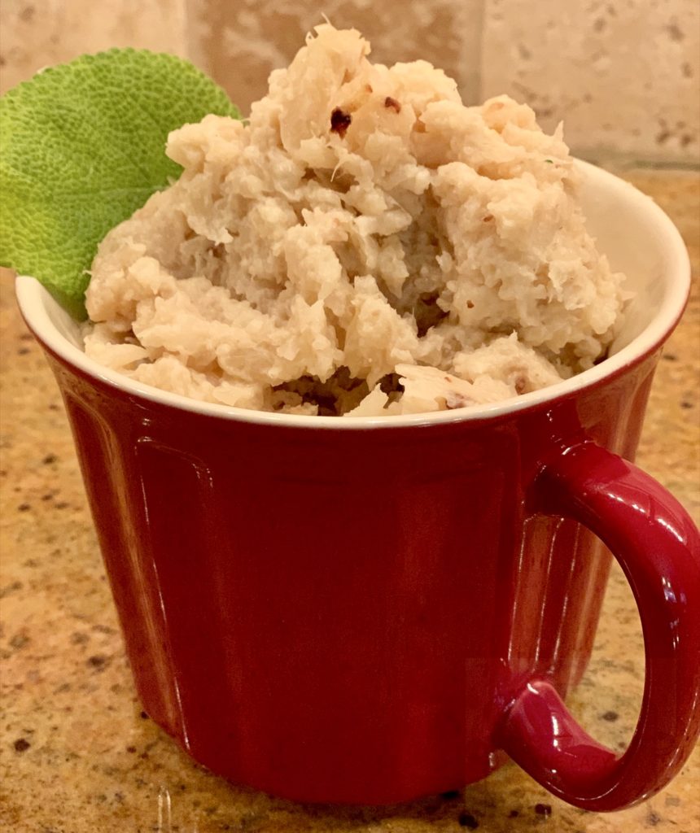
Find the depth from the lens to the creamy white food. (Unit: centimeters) 27.8 centimeters
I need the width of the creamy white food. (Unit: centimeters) 8.9 centimeters
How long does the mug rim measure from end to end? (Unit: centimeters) 10.5 centimeters
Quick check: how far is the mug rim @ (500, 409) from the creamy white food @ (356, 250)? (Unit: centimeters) 4.8 centimeters
